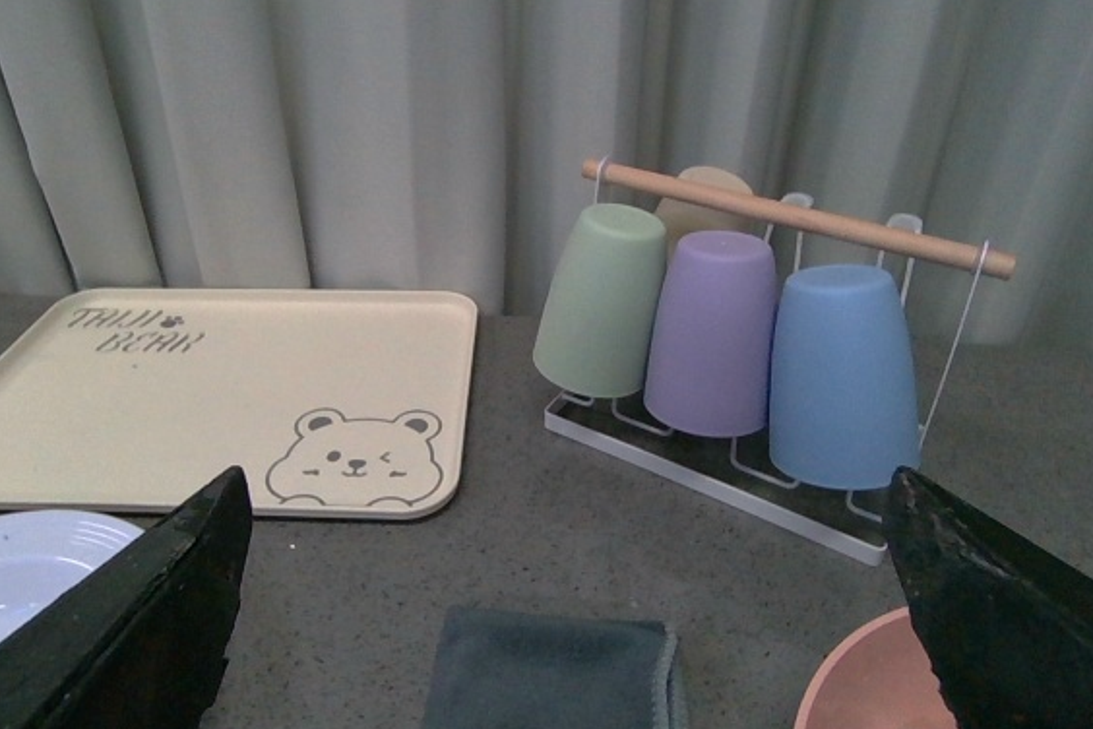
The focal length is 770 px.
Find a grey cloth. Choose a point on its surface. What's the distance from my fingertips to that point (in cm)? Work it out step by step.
Where the fingertips would meet: pixel (549, 487), depth ~ 10.0 cm
Grey cloth: pixel (533, 691), depth ~ 36.3 cm
Ahead = object depth - fingertip depth = 36.3 - 10.0 = 26.3 cm
Right of the fingertips ~ 1.3 cm
Down from the fingertips ~ 15.6 cm
Distance = sqrt(ahead**2 + right**2 + down**2) = sqrt(26.3**2 + 1.3**2 + 15.6**2) = 30.6 cm
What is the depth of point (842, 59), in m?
0.600
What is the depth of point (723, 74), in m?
0.594
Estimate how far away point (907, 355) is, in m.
0.396
